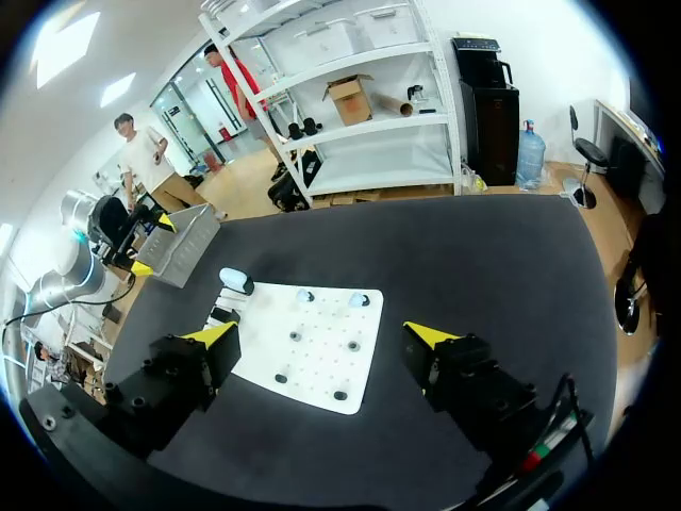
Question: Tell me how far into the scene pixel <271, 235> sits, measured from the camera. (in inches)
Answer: It's 18.0 inches away.

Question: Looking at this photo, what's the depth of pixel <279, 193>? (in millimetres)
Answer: Looks like 1819 millimetres.

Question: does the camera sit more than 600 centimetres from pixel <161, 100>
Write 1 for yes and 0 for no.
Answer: 0

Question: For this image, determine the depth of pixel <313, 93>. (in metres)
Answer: Maybe 1.429 metres.

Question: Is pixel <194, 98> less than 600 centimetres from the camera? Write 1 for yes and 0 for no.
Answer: 1

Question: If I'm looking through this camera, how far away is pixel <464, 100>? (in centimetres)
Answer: Looks like 105.6 centimetres.

